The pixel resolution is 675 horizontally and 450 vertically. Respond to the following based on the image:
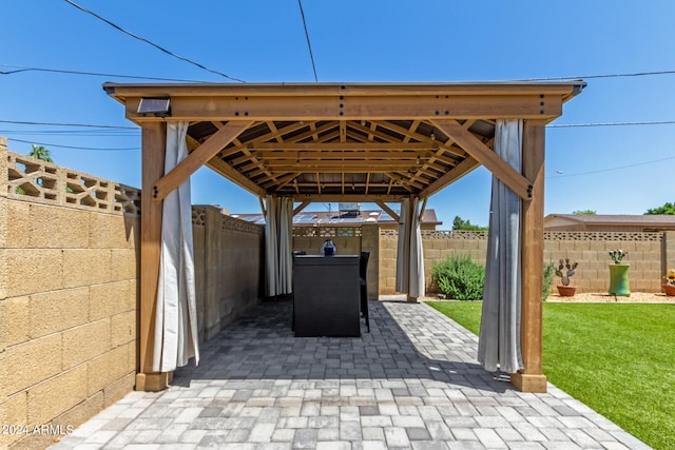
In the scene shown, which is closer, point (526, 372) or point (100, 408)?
point (100, 408)

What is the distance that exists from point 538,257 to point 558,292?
286 inches

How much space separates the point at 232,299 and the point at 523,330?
4.42 m

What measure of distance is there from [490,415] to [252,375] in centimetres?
215

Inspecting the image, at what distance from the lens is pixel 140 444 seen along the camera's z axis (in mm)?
2205

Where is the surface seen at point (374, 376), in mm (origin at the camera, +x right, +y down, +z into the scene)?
(367, 1489, 3400)

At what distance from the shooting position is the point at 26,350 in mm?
1973

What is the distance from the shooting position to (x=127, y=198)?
2988 mm

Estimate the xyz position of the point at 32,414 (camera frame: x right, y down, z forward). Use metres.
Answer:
(-1.77, 1.10, 2.01)

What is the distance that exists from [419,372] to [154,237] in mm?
2856

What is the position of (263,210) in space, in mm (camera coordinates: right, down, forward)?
(-1699, -337, 7922)

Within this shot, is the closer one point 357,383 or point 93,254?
point 93,254

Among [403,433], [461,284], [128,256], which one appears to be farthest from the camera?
[461,284]

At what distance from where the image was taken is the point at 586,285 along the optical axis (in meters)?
9.10

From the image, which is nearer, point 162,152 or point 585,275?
point 162,152

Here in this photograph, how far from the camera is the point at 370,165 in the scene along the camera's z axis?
5.91m

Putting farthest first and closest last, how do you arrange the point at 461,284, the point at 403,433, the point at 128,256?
the point at 461,284
the point at 128,256
the point at 403,433

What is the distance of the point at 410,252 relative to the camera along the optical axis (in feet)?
24.9

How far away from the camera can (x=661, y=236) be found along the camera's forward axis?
30.0 ft

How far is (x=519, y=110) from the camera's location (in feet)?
10.4

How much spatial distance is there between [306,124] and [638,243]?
984 cm

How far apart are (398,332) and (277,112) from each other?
11.8ft

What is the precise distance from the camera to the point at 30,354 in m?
1.99
